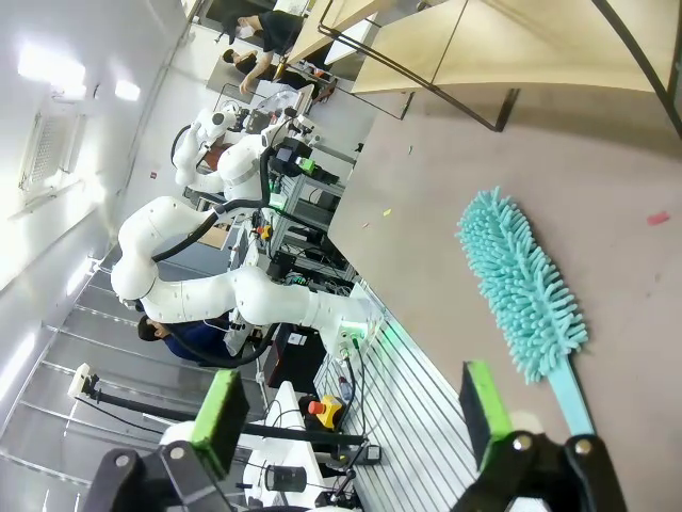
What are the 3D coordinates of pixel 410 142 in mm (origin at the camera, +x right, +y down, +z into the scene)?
(170, -295, 909)

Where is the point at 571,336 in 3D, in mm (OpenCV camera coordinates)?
(277, 89, 402)

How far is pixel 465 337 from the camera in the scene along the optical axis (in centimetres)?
57.9

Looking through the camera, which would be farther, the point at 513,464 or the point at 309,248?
the point at 309,248

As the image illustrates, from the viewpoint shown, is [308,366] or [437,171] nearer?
[437,171]

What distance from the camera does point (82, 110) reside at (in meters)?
2.919

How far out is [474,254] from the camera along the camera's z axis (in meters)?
0.570

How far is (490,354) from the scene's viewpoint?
51.9cm

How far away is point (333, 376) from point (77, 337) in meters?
4.054

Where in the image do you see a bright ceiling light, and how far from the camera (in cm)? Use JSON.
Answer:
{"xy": [48, 66], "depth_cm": 200.0}

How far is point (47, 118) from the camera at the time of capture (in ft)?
7.395

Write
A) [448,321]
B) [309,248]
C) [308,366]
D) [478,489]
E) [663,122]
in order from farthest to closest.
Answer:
[309,248] > [308,366] > [448,321] > [663,122] > [478,489]

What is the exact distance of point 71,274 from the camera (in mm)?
4096

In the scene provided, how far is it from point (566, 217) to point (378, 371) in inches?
26.40

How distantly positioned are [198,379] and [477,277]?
4544mm

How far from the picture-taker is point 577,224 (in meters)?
0.440

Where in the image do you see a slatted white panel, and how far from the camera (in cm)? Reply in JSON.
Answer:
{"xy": [426, 428], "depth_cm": 77.0}

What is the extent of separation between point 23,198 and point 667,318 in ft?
11.650

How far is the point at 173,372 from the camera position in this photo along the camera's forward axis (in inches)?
168.48

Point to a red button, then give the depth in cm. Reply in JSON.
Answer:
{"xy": [321, 408], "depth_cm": 107.8}
